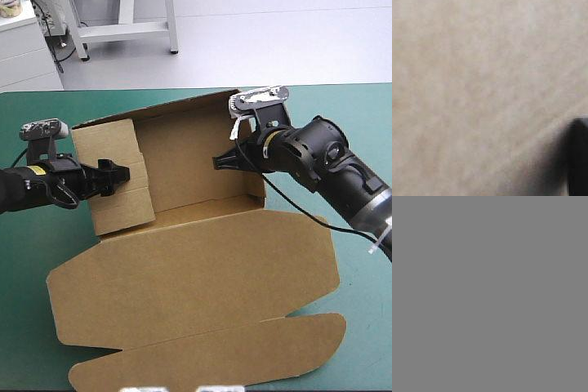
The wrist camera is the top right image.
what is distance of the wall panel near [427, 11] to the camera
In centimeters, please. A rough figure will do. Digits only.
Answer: 8
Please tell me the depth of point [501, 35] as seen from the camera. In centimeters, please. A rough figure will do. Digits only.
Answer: 9
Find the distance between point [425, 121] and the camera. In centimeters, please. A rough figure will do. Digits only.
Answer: 9
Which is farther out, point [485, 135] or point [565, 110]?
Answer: point [565, 110]
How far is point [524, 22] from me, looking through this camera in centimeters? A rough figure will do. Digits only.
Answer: 10
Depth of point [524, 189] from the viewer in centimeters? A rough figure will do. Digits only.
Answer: 12
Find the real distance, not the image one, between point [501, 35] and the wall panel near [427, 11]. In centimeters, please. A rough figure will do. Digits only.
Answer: 2
